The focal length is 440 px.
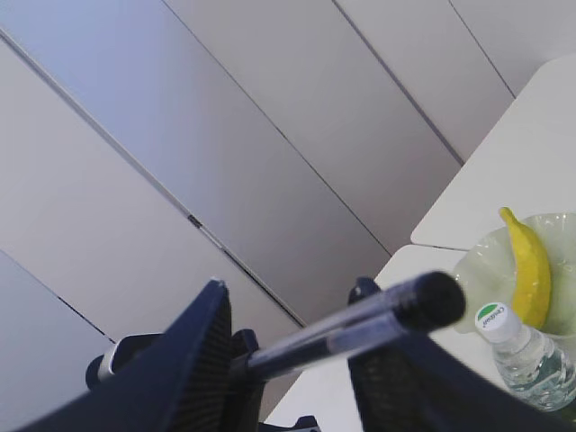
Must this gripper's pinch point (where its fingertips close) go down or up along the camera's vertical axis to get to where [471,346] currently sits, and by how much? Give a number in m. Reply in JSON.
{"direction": "down", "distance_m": 0.175}

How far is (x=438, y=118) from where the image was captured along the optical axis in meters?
1.532

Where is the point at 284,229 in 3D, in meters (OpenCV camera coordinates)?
(-0.015, 0.101, 1.409)

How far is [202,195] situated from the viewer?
129.2 centimetres

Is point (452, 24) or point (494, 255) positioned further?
point (452, 24)

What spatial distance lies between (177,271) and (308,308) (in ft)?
1.444

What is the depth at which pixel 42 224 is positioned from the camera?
1168 mm

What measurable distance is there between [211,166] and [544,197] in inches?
34.51

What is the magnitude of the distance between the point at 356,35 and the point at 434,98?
1.087 feet

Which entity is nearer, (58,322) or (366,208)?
(58,322)

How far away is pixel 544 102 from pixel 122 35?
1.062 m

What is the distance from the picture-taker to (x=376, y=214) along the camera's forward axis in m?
1.559

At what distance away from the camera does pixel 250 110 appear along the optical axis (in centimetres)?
138.0

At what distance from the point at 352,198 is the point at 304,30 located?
1.880 ft

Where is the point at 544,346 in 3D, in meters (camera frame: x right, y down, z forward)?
(0.225, 0.131, 0.393)

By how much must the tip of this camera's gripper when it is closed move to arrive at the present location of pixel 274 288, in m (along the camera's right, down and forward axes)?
(-0.045, 0.257, 1.262)

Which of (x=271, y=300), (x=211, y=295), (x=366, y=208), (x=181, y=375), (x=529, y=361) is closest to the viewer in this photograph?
(x=181, y=375)

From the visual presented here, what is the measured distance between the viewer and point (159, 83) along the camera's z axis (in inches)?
49.44

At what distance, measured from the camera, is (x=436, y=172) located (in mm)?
1606

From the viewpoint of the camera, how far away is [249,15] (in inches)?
53.32

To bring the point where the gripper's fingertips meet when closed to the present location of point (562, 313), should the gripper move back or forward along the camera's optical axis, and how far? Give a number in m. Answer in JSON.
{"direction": "forward", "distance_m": 0.427}

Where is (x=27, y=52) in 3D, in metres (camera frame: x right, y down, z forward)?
(-0.660, -0.367, 1.121)

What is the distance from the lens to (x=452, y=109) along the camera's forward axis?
4.766ft

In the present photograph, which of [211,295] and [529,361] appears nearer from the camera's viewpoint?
[211,295]

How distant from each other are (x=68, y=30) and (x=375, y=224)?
3.618 ft

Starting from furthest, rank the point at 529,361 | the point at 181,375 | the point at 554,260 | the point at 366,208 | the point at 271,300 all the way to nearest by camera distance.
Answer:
the point at 366,208 → the point at 271,300 → the point at 554,260 → the point at 529,361 → the point at 181,375

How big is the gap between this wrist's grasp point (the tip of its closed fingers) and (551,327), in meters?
0.548
